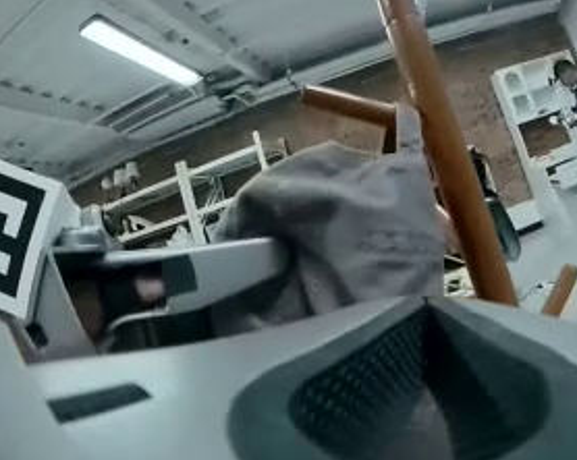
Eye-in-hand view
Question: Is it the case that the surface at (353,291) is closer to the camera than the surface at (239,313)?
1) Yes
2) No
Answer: 1) Yes

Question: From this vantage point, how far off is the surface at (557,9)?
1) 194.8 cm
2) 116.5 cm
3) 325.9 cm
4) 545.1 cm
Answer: 1) 194.8 cm

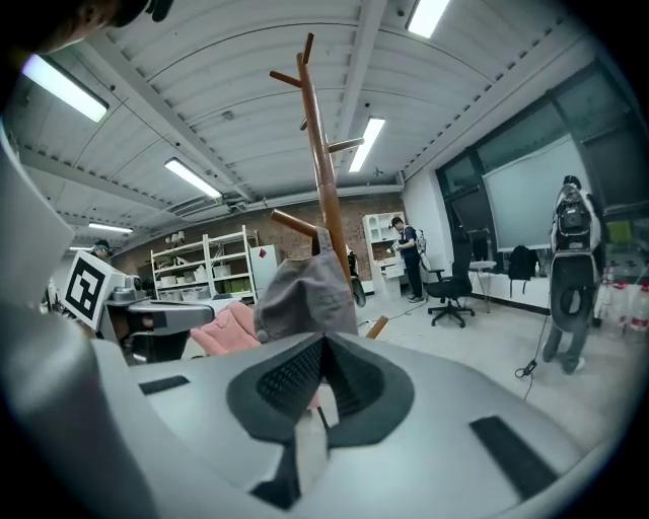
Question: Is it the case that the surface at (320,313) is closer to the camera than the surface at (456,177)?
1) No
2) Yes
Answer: 2) Yes

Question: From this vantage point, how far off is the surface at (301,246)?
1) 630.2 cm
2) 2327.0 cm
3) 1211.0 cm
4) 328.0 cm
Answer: 4) 328.0 cm

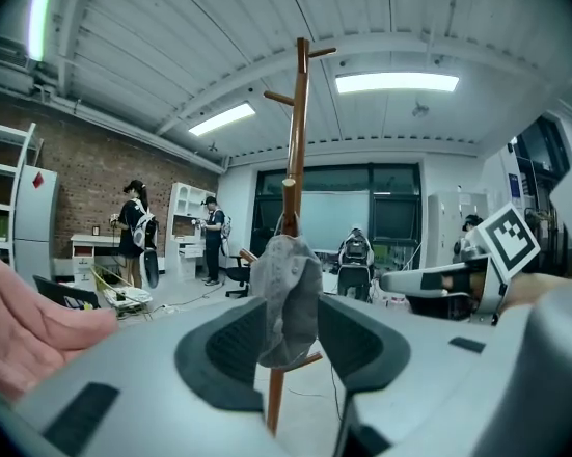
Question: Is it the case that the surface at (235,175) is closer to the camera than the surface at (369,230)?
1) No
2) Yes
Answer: 1) No

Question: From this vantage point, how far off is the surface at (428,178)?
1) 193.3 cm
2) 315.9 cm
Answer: 1) 193.3 cm

